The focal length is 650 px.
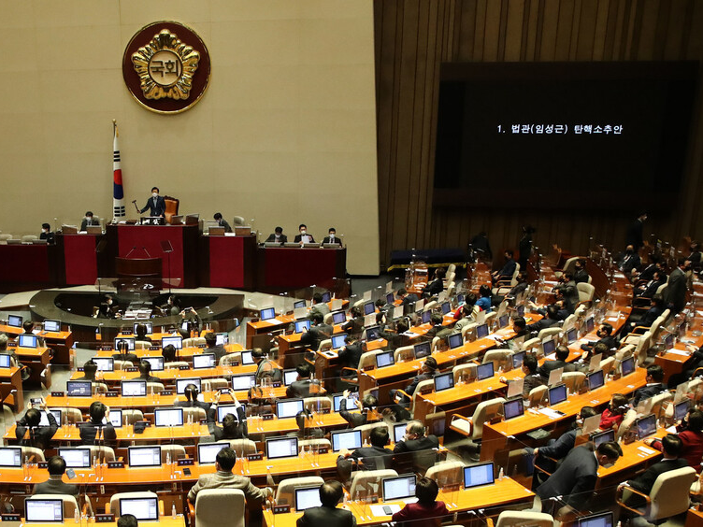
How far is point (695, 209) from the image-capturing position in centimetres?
1719

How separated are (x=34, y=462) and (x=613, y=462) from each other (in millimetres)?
5862

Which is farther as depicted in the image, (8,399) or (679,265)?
(679,265)

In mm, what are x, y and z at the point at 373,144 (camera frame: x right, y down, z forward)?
(590, -3179, 17224)

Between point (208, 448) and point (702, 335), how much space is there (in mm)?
8197

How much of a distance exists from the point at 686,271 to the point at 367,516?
966cm

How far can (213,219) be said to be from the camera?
1761cm

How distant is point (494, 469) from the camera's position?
6.44m

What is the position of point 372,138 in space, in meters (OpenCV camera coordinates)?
(0.56, -3.32, 17.19)

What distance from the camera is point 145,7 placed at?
16.8 m

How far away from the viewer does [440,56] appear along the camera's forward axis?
17169mm

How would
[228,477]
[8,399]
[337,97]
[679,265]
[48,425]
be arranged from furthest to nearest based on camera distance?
1. [337,97]
2. [679,265]
3. [8,399]
4. [48,425]
5. [228,477]

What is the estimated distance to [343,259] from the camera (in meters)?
16.0

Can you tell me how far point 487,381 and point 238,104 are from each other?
1136 centimetres

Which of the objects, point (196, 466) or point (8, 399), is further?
point (8, 399)

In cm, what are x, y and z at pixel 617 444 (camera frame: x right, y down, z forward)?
(266, 181, 638)

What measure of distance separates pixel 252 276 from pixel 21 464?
9704mm

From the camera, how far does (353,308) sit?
12.8 metres

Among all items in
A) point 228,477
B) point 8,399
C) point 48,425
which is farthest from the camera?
point 8,399

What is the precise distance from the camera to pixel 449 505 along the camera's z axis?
19.0 ft

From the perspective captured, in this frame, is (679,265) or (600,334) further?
(679,265)

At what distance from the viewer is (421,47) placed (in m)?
17.2

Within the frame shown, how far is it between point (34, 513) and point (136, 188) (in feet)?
44.1
